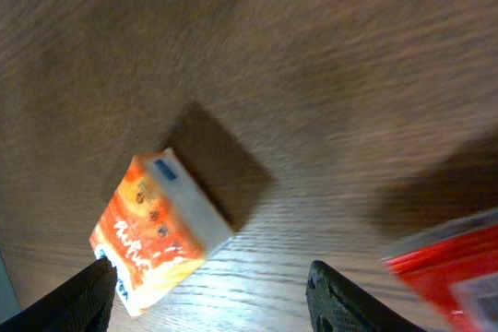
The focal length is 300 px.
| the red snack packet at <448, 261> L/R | right |
